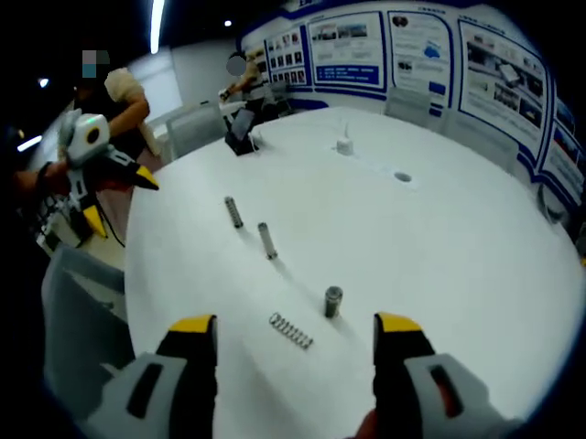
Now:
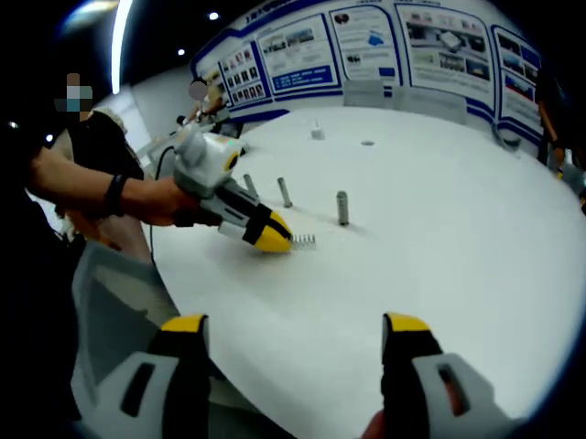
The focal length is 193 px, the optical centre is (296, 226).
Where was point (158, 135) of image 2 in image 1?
[190, 102]
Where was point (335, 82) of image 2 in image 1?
[381, 86]
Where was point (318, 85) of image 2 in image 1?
[362, 84]
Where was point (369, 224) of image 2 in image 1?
[361, 324]
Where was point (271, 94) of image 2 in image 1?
[312, 83]
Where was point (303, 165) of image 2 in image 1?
[312, 191]
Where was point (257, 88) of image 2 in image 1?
[299, 74]
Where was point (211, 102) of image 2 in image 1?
[243, 81]
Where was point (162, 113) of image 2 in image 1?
[199, 80]
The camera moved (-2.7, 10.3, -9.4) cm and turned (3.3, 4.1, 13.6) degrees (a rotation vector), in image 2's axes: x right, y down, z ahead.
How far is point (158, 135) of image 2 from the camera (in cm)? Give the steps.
Same point in image 1: (190, 102)
Lens distortion: too large to triangulate
Depth ≈ 314.6 cm
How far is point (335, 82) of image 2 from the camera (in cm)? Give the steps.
Same point in image 1: (381, 86)
Lens distortion: too large to triangulate
Depth ≈ 180.8 cm
